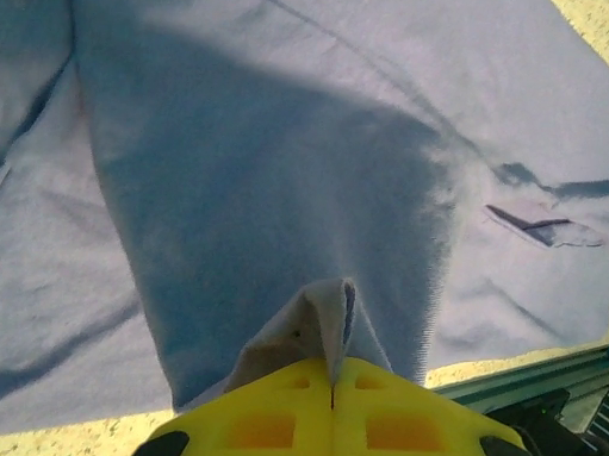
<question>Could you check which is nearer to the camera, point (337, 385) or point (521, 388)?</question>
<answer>point (337, 385)</answer>
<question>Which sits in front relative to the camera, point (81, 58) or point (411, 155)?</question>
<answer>point (81, 58)</answer>
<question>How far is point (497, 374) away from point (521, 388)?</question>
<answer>7.8 cm</answer>
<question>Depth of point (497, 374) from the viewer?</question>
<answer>43.5 cm</answer>
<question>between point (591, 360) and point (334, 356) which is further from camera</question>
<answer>point (591, 360)</answer>
